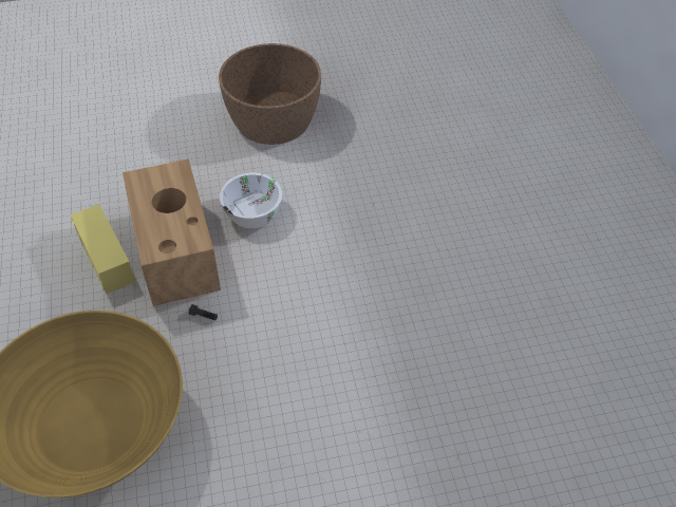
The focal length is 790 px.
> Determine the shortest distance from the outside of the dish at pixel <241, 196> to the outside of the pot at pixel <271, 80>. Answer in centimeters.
5.9
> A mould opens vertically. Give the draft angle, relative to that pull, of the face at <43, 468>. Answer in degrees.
49
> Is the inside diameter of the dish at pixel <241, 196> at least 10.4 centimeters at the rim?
No.
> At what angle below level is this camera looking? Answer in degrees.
51
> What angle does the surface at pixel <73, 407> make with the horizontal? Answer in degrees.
0
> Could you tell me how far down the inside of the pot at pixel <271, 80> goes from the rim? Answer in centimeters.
5.4
